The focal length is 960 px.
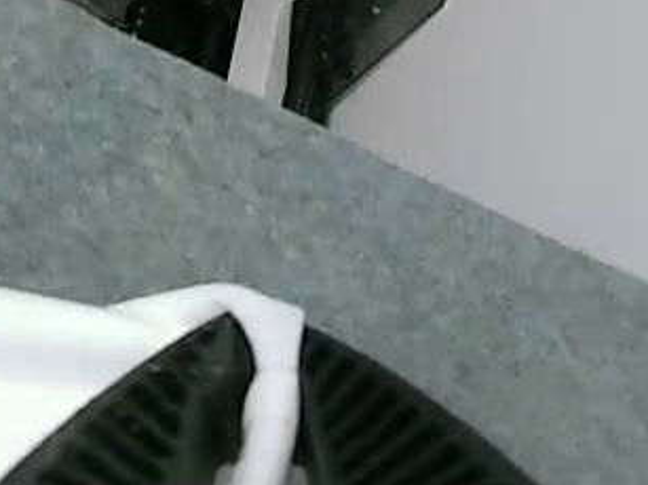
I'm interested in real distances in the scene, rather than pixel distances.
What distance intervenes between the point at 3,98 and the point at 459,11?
688 mm

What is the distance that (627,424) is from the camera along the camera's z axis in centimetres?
49.9

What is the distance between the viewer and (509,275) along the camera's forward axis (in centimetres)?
49.6

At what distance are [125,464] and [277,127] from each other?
0.357m

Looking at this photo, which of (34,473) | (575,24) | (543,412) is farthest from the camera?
(575,24)

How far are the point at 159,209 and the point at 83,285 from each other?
0.161 ft

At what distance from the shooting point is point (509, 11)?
0.908 m

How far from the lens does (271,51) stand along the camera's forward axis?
1.160m

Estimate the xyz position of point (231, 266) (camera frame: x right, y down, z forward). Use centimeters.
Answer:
(-4.0, 1.0, 40.9)

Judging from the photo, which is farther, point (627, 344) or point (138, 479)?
point (627, 344)

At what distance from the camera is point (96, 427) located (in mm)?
107

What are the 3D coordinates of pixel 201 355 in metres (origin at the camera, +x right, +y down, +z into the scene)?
(-0.016, 0.014, 0.123)

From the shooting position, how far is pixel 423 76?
3.320ft

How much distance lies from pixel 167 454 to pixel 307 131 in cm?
36.2

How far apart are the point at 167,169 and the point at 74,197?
0.146 feet

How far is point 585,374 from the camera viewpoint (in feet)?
1.634

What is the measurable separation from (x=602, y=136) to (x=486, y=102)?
17.1cm

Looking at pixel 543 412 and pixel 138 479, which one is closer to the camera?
pixel 138 479

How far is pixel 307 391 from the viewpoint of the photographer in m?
0.121

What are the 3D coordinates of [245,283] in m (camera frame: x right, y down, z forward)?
(-0.033, 0.018, 0.410)

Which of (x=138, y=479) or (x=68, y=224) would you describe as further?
(x=68, y=224)

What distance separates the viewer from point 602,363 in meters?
0.507

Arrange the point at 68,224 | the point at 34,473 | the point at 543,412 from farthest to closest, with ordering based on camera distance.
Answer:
the point at 543,412, the point at 68,224, the point at 34,473
